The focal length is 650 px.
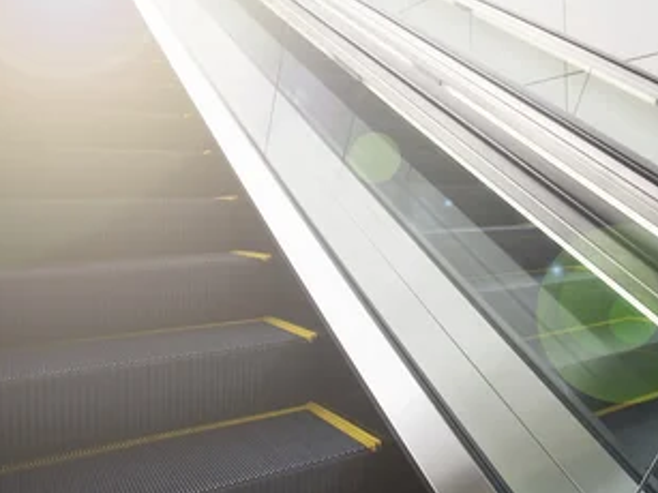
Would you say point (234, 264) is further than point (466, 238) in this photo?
Yes

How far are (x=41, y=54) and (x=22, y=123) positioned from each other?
0.92 m

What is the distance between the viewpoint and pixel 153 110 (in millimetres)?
3400

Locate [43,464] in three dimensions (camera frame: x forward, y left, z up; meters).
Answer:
(1.57, 0.59, -0.46)

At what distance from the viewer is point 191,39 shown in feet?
11.7

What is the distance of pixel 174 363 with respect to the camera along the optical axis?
169 centimetres

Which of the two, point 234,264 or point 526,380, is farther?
point 234,264

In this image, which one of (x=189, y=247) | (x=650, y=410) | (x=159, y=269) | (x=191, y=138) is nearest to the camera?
(x=650, y=410)

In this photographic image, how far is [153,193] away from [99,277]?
31.8 inches

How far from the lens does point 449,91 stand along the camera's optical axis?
5.37 ft

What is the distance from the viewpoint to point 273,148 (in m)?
2.50

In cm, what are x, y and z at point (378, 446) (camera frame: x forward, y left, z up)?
(158, -13, -47)

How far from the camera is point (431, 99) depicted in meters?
1.65

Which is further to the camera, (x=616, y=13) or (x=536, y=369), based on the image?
(x=616, y=13)

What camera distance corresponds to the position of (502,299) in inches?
54.6

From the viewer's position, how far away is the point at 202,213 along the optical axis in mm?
2393

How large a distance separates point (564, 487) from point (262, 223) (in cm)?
146

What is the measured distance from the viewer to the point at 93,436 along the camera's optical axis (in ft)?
5.36

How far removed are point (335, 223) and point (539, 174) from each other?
0.89 metres

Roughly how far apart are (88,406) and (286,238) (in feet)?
2.55

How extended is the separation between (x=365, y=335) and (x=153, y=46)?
2.83m

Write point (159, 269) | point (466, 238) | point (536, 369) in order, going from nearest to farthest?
point (536, 369), point (466, 238), point (159, 269)

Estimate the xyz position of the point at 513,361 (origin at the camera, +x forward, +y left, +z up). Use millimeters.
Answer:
(1341, -390, -242)
